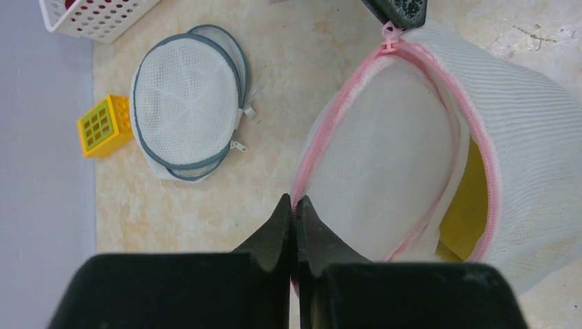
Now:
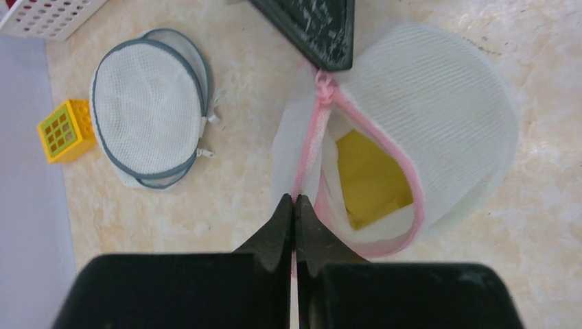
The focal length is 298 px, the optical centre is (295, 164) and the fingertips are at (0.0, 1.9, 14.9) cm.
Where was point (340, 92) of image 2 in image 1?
[407, 43]
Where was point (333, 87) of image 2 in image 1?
[398, 40]
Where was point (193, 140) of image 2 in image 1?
[228, 131]
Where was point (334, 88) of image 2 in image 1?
[400, 41]
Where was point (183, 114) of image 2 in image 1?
[220, 106]
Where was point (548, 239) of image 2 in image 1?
out of view
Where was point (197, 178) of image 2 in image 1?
[227, 173]
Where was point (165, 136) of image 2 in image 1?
[200, 128]
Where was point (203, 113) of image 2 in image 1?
[240, 105]
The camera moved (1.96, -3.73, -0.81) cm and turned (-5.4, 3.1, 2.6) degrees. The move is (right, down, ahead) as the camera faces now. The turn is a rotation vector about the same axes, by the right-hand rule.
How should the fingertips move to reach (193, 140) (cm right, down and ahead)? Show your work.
Same point in image 1: (228, 131)
Lens distortion: small
Without the rotation = (228, 131) rotated by (5.4, -3.1, -2.6) degrees = (208, 105)
Disparity in y = 105 − 140 = -35 px
Pixels from centre = 105 − 164 = -59 px
Depth = (focal length × move down − pixels from centre × move ahead) ÷ disparity = (298 × (-3.73) − (-59) × (-0.81)) ÷ (-35) = (-1111.54 − 47.79) ÷ (-35) = -1159.33 ÷ (-35) = 33.1 cm
Right of the camera ≈ -11.5 cm
Down from the camera ≈ -2.7 cm
From the fingertips = (right, down, depth) − fingertips = (-11.5, -2.7, 33.1) − (0.0, 1.9, 14.9) = (-11.5, -4.6, 18.2) cm
Between the fingers? no
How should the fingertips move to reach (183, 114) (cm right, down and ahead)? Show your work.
Same point in image 1: (220, 106)
Lens distortion: small
Without the rotation = (220, 106) rotated by (5.4, -3.1, -2.6) degrees = (197, 79)
Disparity in y = 79 − 114 = -35 px
Pixels from centre = 79 − 164 = -85 px
Depth = (focal length × move down − pixels from centre × move ahead) ÷ disparity = (298 × (-3.73) − (-85) × (-0.81)) ÷ (-35) = (-1111.54 − 68.85) ÷ (-35) = -1180.39 ÷ (-35) = 33.7 cm
Right of the camera ≈ -12.8 cm
Down from the camera ≈ -5.8 cm
From the fingertips = (right, down, depth) − fingertips = (-12.8, -5.8, 33.7) − (0.0, 1.9, 14.9) = (-12.8, -7.7, 18.8) cm
Between the fingers? no
